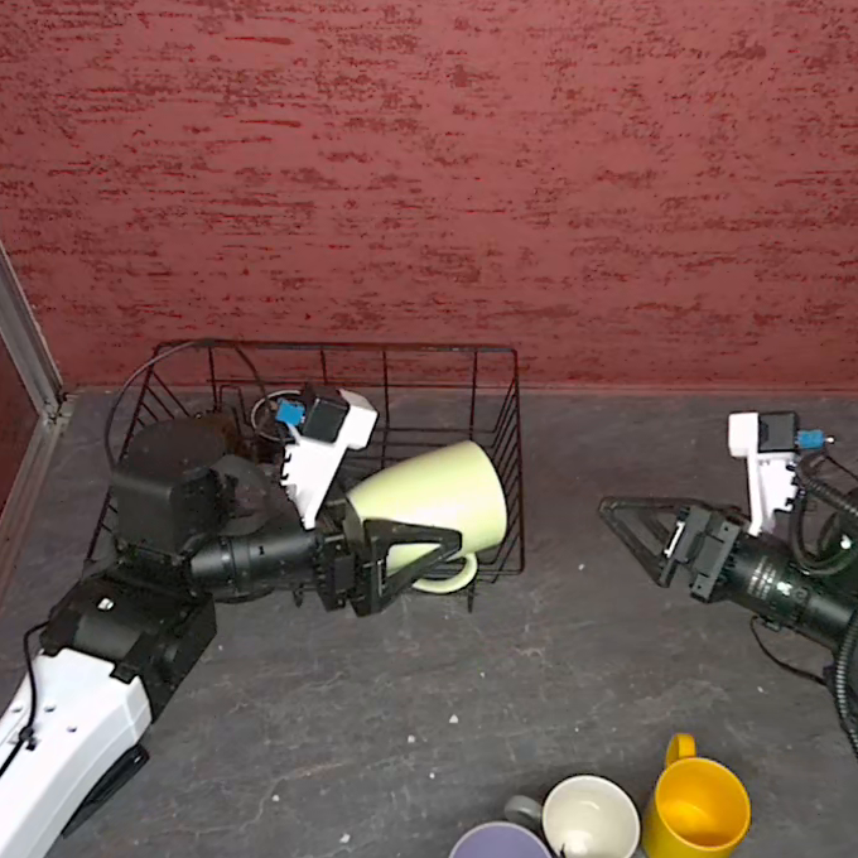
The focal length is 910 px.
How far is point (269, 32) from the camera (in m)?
0.89
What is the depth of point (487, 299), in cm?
114.6
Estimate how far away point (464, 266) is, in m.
1.11
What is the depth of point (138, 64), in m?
0.92
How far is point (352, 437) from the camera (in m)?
0.61
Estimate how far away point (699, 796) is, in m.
0.85
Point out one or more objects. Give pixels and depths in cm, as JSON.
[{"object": "yellow mug", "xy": [697, 814], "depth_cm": 86.4}, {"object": "grey mug cream inside", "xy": [594, 820], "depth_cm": 85.9}]
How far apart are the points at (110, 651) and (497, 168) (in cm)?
69.7
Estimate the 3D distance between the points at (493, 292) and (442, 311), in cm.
7.3
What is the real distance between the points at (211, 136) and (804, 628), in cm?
77.2
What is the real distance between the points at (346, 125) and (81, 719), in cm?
70.0
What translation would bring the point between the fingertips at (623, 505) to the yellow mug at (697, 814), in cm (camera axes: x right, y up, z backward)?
9.7, -29.6, -14.1
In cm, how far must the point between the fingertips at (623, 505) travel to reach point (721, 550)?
10.5
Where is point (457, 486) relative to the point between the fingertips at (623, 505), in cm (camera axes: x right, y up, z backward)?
-13.3, 1.5, 6.2
